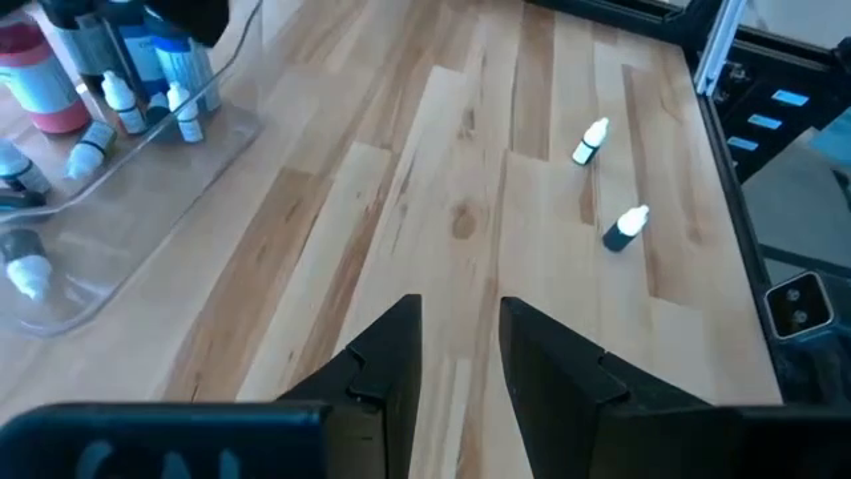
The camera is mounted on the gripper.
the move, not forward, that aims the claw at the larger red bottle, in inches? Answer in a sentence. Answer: Move 10.8 inches left and 2.5 inches up to align with the larger red bottle.
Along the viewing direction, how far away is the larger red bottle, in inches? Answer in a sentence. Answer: The larger red bottle sits about 11.3 inches away.
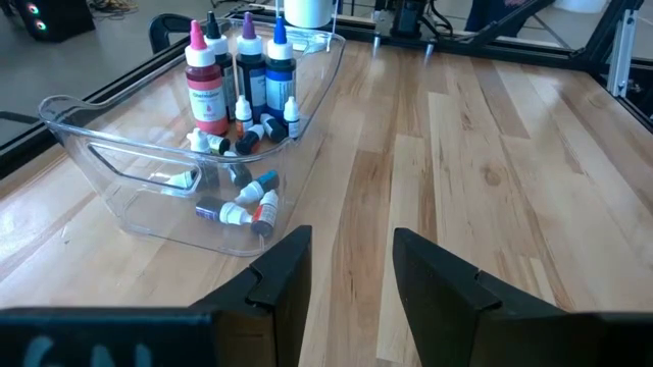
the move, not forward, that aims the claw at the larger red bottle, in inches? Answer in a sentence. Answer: Move 5.5 inches left and 1.8 inches up to align with the larger red bottle.
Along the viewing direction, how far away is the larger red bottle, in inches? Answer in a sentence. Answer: The larger red bottle sits about 13.1 inches away.
